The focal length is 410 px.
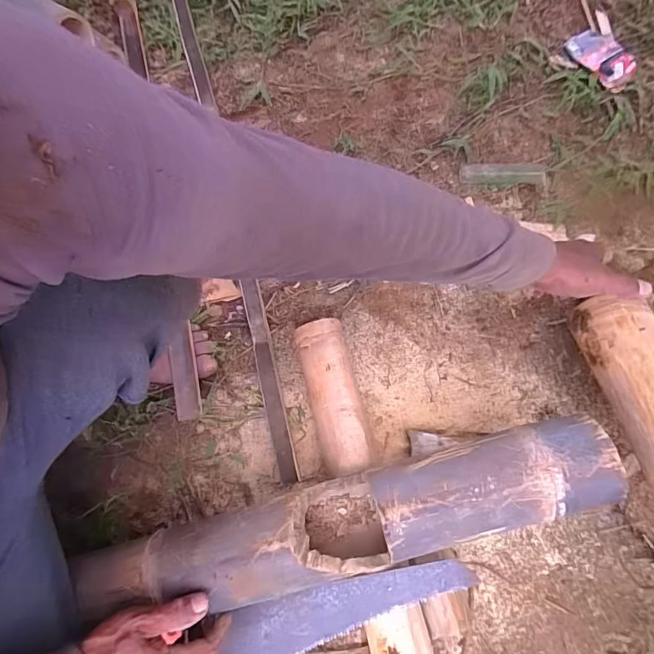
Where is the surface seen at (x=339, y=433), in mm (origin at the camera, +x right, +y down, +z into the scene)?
(16, 136, 525)

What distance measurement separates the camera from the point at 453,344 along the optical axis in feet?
2.059

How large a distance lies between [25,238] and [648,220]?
832mm

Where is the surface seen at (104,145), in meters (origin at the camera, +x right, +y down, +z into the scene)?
(-0.085, -0.069, 0.156)

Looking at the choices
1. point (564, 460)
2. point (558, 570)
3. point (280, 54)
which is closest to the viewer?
point (564, 460)

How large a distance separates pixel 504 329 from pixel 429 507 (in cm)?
32.8

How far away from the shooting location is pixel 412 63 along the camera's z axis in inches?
29.95

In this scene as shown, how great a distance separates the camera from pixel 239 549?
16.74 inches

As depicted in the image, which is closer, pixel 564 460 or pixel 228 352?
pixel 564 460

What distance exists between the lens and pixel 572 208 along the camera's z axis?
0.679 meters

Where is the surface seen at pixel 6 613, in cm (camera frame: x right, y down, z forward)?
(-28.9, 25.9, 37.1)

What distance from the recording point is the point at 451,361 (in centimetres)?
62.1

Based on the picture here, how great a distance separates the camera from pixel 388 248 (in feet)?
0.998

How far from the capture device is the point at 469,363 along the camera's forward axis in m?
0.621

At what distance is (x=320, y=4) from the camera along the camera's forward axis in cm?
80.2

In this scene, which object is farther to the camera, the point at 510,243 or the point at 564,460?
the point at 564,460

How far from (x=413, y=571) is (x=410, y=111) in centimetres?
72.0

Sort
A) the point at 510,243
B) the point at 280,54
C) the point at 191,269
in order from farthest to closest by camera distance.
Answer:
the point at 280,54 → the point at 510,243 → the point at 191,269

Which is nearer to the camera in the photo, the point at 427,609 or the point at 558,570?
the point at 427,609

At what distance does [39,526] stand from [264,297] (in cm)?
39.1

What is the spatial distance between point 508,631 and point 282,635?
28.8 cm

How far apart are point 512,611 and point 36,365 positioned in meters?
0.607

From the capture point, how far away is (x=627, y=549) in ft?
1.808
